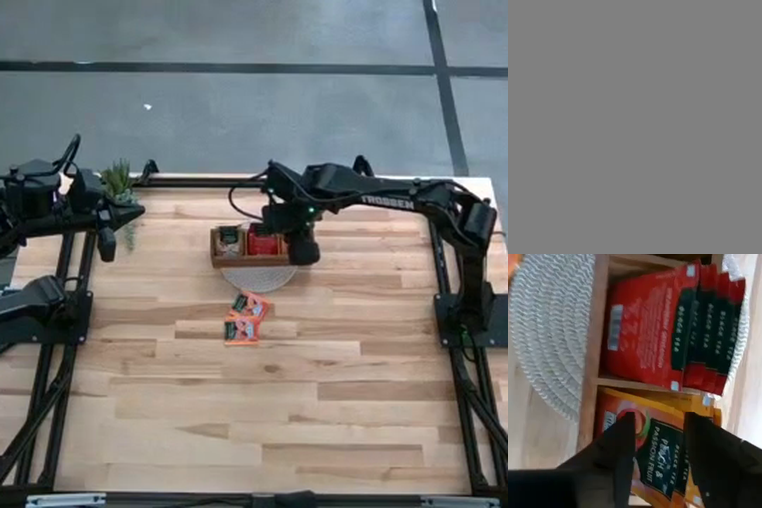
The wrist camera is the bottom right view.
1. Compute the distance along the gripper's forward axis from the finger tips to the orange sachet @ (x=659, y=451). Tell me briefly.
0.018 m forward.
2. Based on the wrist camera, what up or down move of the end effector aligns it with the orange sachet @ (x=659, y=451)? Tell me briefly.
About 0.032 m down.
